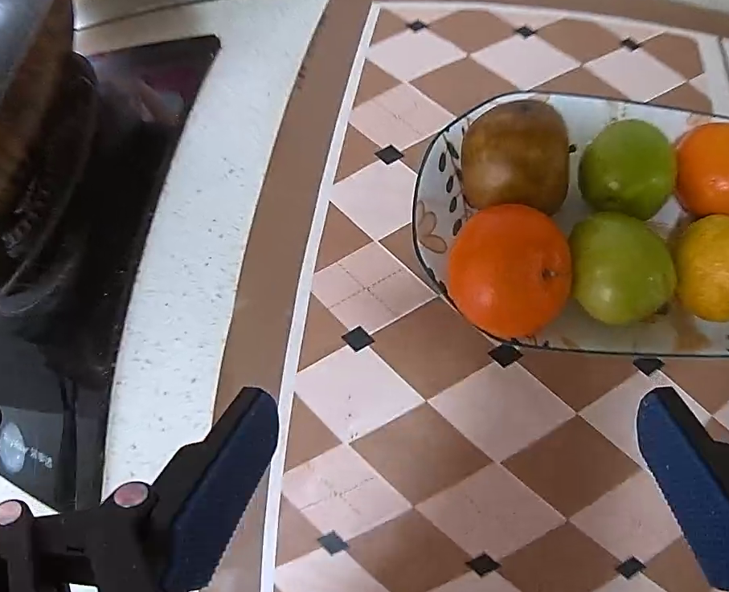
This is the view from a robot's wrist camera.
What's the distance from my viewpoint to the spot at (272, 137)?
=> 33.3 cm
What's the distance from my viewpoint to the spot at (690, 558)?
=> 20.7 cm
What's the distance from my viewpoint to the spot at (726, 40)?
=> 27.8 cm
What's the distance from my viewpoint to the spot at (118, 504)?
=> 7.9 cm
What's the distance from my viewpoint to the spot at (718, 238)?
=> 19.3 cm
What's the distance from my viewpoint to the spot at (253, 64)?
=> 35.9 cm
